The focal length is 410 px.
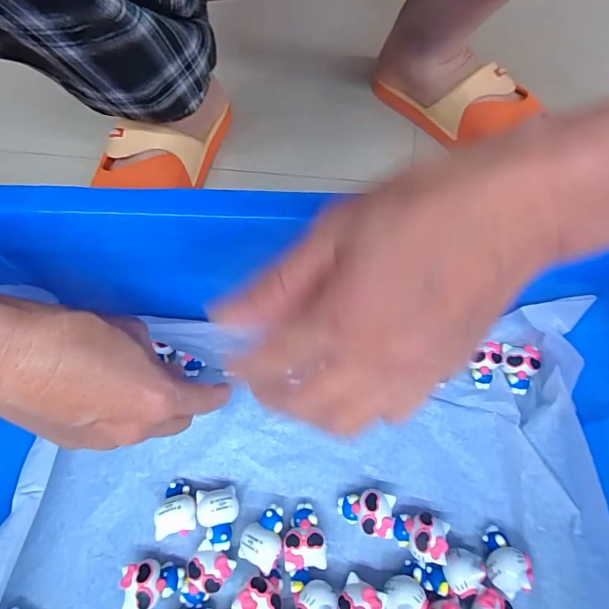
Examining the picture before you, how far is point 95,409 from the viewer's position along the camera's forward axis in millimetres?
186

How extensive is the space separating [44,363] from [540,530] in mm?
287

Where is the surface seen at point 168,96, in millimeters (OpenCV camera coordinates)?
(-96, -146, 285)

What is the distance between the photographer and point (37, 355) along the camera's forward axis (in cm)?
16.8

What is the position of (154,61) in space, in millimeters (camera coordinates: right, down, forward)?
(-91, -148, 247)

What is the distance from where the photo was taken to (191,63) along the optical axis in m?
0.277

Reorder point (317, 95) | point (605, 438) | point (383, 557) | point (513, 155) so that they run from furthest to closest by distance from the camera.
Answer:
point (317, 95), point (383, 557), point (605, 438), point (513, 155)

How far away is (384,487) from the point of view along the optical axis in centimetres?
27.2

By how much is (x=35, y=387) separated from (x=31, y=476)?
13.6 cm

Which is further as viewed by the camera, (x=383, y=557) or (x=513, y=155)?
(x=383, y=557)

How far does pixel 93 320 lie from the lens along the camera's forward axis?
189 millimetres

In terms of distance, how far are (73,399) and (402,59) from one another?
1.310ft

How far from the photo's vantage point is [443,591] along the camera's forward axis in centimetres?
23.5

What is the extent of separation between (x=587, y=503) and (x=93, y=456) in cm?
32.2

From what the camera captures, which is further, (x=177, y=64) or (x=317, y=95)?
(x=317, y=95)

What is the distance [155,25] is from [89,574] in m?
0.330

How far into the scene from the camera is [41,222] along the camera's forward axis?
9.86 inches

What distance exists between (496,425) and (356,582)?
0.139 metres

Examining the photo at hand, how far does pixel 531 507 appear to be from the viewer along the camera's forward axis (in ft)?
0.833

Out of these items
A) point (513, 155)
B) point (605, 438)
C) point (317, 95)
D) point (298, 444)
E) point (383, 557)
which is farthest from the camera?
point (317, 95)

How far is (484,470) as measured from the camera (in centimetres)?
27.6

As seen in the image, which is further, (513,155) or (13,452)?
(13,452)

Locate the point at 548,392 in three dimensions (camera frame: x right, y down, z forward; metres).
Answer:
(0.165, 0.060, 0.274)
